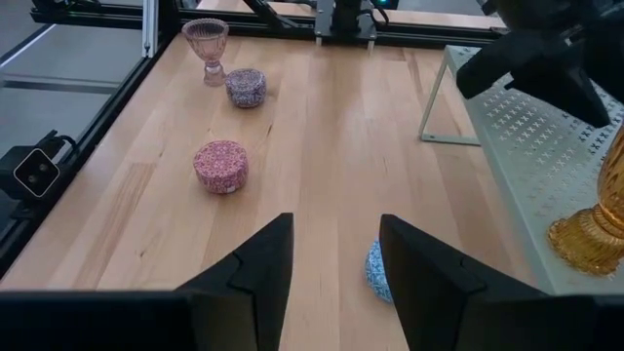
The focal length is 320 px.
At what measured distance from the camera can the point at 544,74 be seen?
0.266m

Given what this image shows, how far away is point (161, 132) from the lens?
45.3 centimetres

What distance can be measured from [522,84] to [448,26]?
496mm

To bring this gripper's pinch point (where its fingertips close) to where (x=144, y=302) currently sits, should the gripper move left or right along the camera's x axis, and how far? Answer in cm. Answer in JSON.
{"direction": "left", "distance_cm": 2.8}

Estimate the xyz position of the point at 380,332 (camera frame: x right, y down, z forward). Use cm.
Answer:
(6.5, 14.7, 28.9)

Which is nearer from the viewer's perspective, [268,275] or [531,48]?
[268,275]

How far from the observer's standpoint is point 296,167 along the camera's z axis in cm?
42.1

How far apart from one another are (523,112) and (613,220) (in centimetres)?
15.9

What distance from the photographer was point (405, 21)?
726mm

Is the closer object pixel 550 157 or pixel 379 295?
pixel 550 157

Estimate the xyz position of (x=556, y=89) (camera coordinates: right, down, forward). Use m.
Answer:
(0.212, -0.073, 0.269)

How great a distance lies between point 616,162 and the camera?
158 millimetres

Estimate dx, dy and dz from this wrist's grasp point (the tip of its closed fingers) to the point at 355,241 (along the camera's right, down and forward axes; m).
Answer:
(0.040, 0.057, 0.243)

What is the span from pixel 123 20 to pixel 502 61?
70.4 centimetres

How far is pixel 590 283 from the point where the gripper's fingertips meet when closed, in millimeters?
181

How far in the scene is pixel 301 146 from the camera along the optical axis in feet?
1.468

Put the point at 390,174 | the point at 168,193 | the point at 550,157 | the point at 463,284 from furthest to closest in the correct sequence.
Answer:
1. the point at 390,174
2. the point at 168,193
3. the point at 550,157
4. the point at 463,284

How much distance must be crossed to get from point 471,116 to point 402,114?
20.8 cm

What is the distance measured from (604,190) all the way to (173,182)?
0.399 meters

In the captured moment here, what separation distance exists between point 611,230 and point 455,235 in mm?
192

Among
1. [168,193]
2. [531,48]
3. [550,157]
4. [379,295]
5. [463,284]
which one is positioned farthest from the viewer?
[168,193]

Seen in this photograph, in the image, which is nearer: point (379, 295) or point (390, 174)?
point (379, 295)

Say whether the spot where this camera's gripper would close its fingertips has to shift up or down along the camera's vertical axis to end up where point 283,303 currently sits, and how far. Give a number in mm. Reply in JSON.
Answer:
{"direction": "down", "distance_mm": 17}

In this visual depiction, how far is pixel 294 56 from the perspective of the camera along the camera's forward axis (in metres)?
0.616

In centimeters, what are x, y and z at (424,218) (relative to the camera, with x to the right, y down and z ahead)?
(13.6, 5.4, 37.5)

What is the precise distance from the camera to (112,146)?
0.429m

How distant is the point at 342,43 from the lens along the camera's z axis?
25.88 inches
